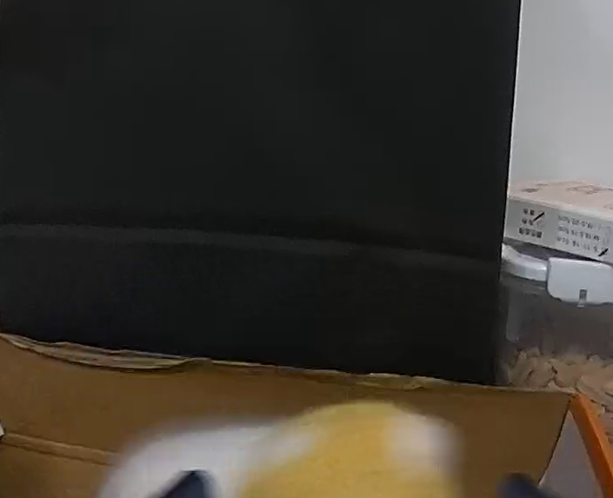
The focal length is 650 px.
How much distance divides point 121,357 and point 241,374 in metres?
0.063

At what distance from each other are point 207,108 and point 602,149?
9.40 inches

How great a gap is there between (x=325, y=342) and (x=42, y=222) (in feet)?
0.513

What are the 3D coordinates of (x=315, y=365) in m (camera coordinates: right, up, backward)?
(0.004, -0.054, -0.299)

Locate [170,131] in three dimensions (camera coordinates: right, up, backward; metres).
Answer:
(-0.062, 0.054, -0.289)

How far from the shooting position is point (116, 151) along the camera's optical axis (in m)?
0.296

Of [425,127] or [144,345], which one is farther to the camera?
[144,345]

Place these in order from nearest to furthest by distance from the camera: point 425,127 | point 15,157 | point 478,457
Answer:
1. point 425,127
2. point 478,457
3. point 15,157

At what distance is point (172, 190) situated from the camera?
0.969 feet

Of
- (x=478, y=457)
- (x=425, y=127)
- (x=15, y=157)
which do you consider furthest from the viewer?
(x=15, y=157)

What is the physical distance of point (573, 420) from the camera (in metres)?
0.257

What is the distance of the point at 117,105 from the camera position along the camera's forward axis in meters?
0.291

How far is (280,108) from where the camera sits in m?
0.276

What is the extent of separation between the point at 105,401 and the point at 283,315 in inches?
4.14

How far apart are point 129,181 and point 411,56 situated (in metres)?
0.141

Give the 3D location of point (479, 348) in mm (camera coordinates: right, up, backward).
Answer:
(78, -44, -281)

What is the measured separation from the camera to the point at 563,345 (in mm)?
297

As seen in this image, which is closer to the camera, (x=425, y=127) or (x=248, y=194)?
(x=425, y=127)

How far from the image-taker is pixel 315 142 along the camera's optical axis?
27.6cm

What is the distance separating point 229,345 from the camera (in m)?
0.306

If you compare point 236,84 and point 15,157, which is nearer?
point 236,84

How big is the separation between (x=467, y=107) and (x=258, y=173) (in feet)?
0.310

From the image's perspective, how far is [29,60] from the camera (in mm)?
293
